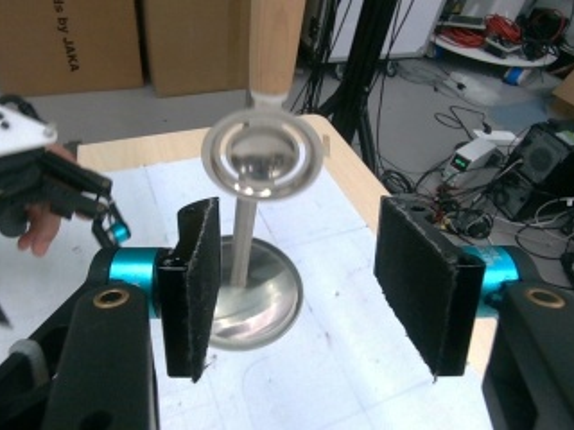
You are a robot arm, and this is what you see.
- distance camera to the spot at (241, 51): 1.9 meters
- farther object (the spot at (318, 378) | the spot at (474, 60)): The spot at (474, 60)
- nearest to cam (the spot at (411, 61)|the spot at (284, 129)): The spot at (284, 129)
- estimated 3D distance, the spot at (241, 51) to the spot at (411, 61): 1.2 meters
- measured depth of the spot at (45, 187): 0.3 meters
